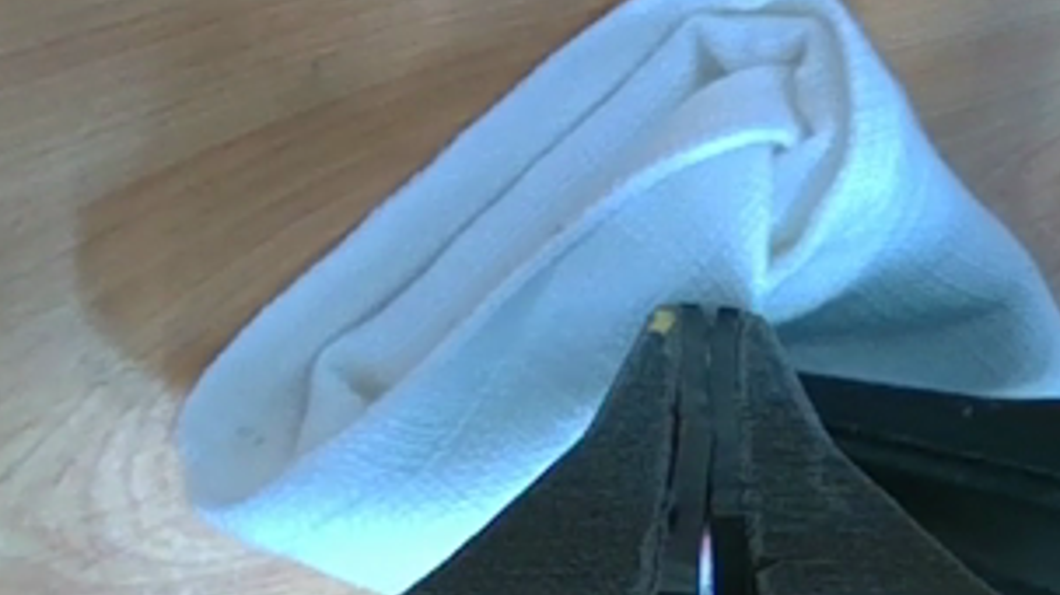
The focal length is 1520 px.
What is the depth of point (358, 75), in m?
0.141
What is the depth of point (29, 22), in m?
0.120
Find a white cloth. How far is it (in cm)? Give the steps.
Pixel: (701, 162)
Edge pixels: (202, 378), (950, 169)
Apparent size = √((950 − 202)² + (378 − 169)²) = 777 px
True size ≈ 8.0 cm
Depth = focal length × true size / apparent size = 1520 × 8.0 / 777 = 15.6 cm
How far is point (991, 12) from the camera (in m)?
0.194
